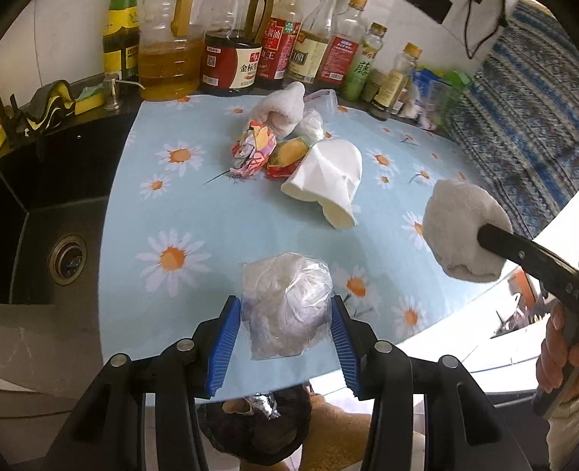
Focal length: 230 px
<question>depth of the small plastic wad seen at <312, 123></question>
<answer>27.9 cm</answer>
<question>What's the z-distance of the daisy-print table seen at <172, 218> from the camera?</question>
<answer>20.6 cm</answer>
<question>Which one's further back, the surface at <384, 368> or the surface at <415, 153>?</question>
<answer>The surface at <415, 153></answer>
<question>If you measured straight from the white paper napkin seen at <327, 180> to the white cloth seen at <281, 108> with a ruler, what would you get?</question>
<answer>10.2 cm</answer>
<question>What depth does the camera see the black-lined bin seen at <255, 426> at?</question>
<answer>43.1 cm</answer>
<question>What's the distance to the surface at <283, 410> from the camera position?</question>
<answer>45.8 cm</answer>
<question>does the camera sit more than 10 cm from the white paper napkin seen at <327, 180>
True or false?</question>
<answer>True</answer>
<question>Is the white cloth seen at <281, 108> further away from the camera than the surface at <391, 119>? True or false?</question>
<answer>False</answer>
